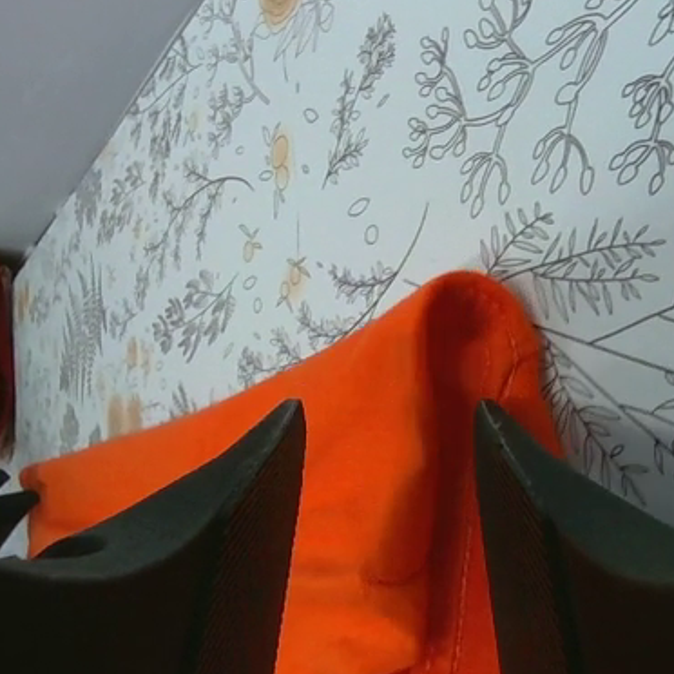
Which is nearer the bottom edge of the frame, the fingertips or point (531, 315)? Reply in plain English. The fingertips are nearer the bottom of the frame than point (531, 315).
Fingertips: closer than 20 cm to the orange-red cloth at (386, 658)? yes
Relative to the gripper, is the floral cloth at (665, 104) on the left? no
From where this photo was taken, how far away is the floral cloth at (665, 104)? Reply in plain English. The depth of the floral cloth at (665, 104) is 12.9 cm.
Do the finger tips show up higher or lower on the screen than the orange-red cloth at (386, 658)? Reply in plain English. In the shot, the finger tips appear higher than the orange-red cloth at (386, 658).
